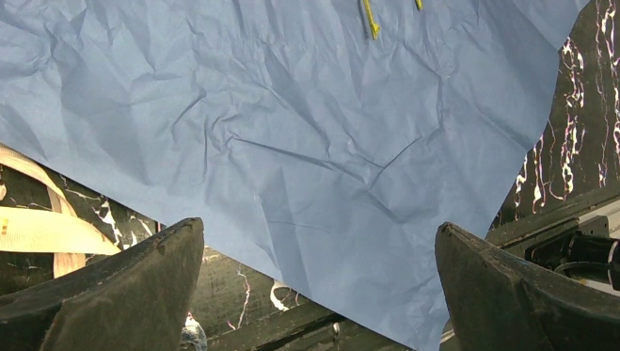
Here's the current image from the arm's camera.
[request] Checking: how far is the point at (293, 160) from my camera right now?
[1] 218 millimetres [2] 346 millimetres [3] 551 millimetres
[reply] [2] 346 millimetres
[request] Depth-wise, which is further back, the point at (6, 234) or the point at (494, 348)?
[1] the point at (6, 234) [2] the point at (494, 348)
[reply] [1] the point at (6, 234)
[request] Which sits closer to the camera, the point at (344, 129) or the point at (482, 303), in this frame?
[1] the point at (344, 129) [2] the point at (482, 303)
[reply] [2] the point at (482, 303)
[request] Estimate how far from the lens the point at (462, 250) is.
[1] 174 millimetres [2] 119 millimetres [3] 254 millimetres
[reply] [2] 119 millimetres
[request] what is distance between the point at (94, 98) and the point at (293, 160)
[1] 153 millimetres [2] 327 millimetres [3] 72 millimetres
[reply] [1] 153 millimetres
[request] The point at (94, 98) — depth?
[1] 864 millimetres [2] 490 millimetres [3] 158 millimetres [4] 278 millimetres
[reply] [4] 278 millimetres
